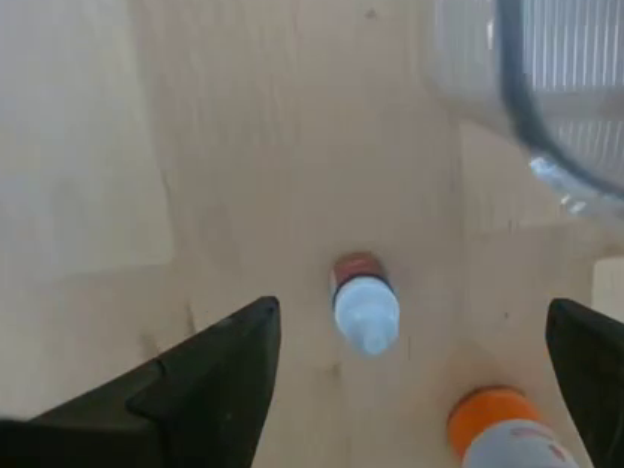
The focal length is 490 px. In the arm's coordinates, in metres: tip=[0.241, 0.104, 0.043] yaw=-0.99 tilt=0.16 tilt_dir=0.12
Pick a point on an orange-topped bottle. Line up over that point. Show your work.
Orange-topped bottle: pixel (514, 437)
Where the gripper would land: (395, 268)
Offset right in the picture ≈ 0.036 m
Offset up in the picture ≈ -0.050 m
Picture right, in the arm's axes = (cos(yaw), sin(yaw)) = (cos(-0.99), sin(-0.99)) = (0.549, -0.836)
Picture up, in the arm's axes = (-sin(yaw), cos(yaw)) = (0.836, 0.549)
Move = offset right × picture right + offset up × picture up = 0.036 × (0.549, -0.836) + (-0.050) × (0.836, 0.549) = (-0.022, -0.058) m
Target = tip + move = (0.241, 0.104) + (-0.022, -0.058) = (0.219, 0.046) m
Distance to move = √((-0.022)² + (-0.058)²) = 0.062 m
Already lined up (within 0.02 m)? 0.062 ≥ 0.02, so no
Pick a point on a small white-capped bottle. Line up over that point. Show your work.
Small white-capped bottle: pixel (364, 307)
Where the gripper would land: (395, 268)
Offset right in the picture ≈ -0.012 m
Offset up in the picture ≈ -0.002 m
Picture right, in the arm's axes = (cos(yaw), sin(yaw)) = (cos(-0.99), sin(-0.99)) = (0.549, -0.836)
Picture up, in the arm's axes = (-sin(yaw), cos(yaw)) = (0.836, 0.549)
Move = offset right × picture right + offset up × picture up = -0.012 × (0.549, -0.836) + (-0.002) × (0.836, 0.549) = (-0.008, 0.009) m
Target = tip + move = (0.241, 0.104) + (-0.008, 0.009) = (0.233, 0.113) m
Distance to move = √((-0.008)² + 0.009²) = 0.012 m
Already lined up (within 0.02 m)? 0.012 < 0.02, so yes
